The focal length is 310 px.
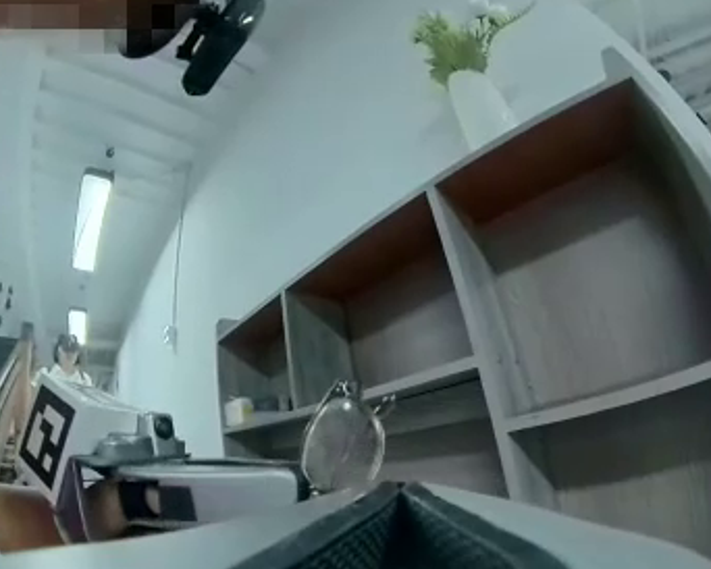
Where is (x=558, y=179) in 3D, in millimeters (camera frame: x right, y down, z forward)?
(259, -146, 358)

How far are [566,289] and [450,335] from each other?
176mm

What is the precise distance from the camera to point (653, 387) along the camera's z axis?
0.527 feet

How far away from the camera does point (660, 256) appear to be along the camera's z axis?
264 mm

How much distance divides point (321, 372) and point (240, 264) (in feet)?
2.188

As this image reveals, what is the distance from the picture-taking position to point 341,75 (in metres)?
0.872

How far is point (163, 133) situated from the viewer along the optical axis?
197.2 centimetres

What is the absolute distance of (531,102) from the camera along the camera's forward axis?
433 mm

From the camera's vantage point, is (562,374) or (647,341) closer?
(647,341)

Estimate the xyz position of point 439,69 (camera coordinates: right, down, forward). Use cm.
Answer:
(12.2, -34.6, 44.8)

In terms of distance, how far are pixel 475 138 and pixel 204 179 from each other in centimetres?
170.8

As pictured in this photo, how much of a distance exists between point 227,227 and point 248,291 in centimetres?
39.8

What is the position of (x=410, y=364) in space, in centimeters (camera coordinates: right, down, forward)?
(8.7, 12.7, 48.2)

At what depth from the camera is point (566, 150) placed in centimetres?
31.2

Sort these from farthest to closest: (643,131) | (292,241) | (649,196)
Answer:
1. (292,241)
2. (649,196)
3. (643,131)

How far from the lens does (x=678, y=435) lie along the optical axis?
204 millimetres

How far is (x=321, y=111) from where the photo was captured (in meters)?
0.896

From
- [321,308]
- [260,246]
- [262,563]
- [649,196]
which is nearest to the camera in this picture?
[262,563]

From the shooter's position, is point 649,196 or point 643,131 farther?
point 649,196

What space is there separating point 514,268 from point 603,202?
147 millimetres

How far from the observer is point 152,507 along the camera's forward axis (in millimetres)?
132

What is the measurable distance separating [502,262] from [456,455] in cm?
28.4

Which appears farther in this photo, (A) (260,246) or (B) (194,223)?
(B) (194,223)
